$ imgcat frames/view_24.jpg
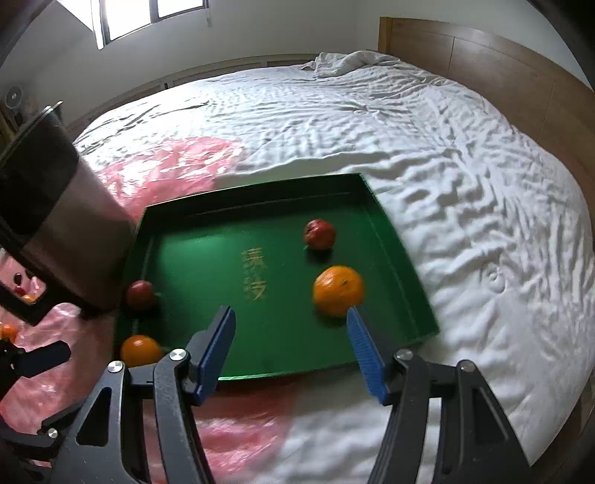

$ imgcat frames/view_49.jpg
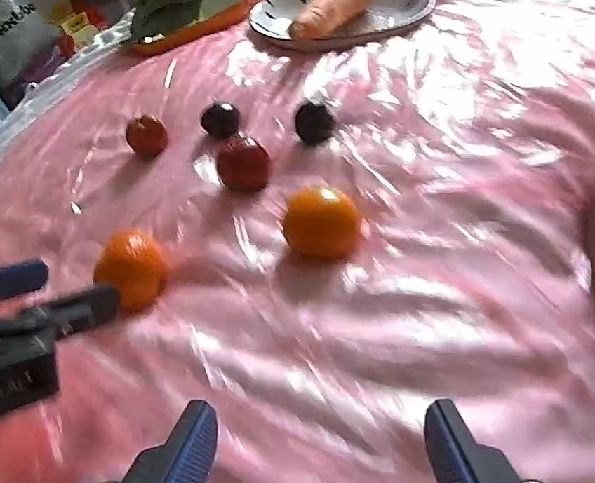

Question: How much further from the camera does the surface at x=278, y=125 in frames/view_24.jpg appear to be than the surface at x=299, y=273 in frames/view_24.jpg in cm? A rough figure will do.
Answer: 21 cm

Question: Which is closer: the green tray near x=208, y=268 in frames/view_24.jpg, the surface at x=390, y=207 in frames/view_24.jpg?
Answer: The green tray near x=208, y=268 in frames/view_24.jpg

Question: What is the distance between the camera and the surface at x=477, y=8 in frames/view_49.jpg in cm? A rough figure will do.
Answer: 35 cm

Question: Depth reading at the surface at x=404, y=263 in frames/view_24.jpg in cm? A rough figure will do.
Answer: 21 cm

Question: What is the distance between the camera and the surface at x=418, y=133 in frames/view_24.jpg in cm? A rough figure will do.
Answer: 43 cm

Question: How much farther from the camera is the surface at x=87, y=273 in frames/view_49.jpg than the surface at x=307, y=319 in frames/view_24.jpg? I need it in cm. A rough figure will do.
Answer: 5 cm

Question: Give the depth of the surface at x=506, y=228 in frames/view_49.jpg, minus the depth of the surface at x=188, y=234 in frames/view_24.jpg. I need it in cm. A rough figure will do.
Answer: -7 cm

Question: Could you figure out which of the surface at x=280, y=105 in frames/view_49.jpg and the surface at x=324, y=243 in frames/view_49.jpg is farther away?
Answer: The surface at x=280, y=105 in frames/view_49.jpg

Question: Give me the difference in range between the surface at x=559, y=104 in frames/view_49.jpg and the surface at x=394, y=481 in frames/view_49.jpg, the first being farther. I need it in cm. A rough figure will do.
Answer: 11 cm

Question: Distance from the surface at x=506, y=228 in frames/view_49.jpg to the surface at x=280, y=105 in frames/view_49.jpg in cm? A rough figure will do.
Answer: 18 cm

